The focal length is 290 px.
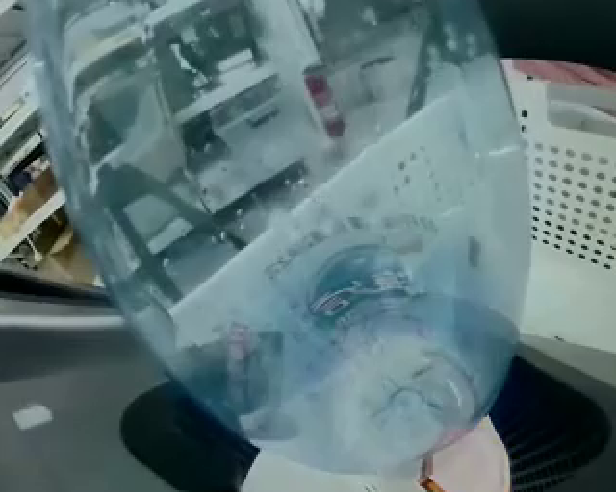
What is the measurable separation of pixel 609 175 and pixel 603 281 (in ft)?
0.44

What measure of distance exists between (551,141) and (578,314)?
0.18 m

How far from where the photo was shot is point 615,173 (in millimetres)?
150

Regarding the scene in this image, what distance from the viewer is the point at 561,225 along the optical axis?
0.23 metres

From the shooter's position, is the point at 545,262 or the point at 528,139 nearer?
the point at 528,139

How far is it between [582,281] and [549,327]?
0.222ft

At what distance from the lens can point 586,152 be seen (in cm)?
16.3

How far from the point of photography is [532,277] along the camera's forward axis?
0.27 metres

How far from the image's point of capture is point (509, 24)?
197 mm

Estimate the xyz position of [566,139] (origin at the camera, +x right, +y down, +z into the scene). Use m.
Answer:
(0.215, -0.084, 0.172)

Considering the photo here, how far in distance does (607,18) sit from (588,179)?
0.482 feet

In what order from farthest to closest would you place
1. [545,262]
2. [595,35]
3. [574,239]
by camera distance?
[545,262] → [574,239] → [595,35]

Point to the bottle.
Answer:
(285, 77)

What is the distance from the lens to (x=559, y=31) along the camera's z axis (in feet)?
0.51

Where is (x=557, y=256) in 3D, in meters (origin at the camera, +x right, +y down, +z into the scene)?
(0.279, 0.024, 0.258)

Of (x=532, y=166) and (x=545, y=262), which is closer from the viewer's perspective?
(x=532, y=166)

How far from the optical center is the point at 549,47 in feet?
0.56

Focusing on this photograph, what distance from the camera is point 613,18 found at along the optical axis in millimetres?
104
